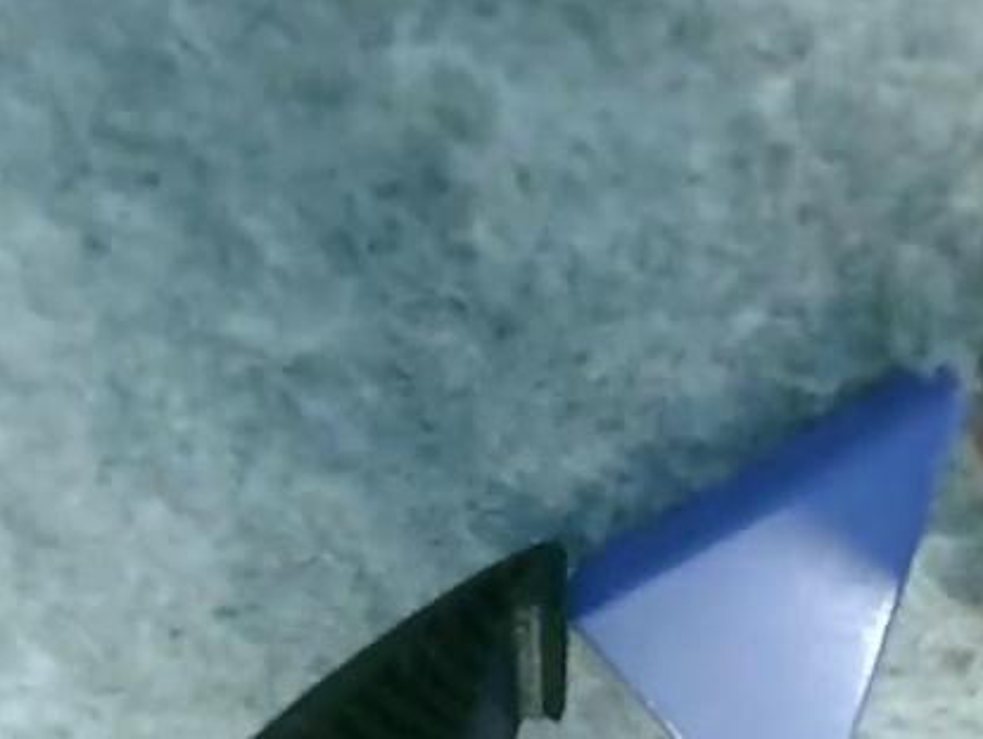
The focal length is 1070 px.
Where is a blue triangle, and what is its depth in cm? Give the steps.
Pixel: (744, 609)
Edges: (616, 539), (884, 629)
Span in the image = √((884 - 616)² + (629 - 539)²) = 283 px
Real span ≈ 3.0 cm
Distance = focal length · real span / span in the image = 1070 · 3.0 / 283 = 11.3 cm
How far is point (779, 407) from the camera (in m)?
0.111
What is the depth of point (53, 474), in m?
0.115
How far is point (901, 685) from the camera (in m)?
0.125
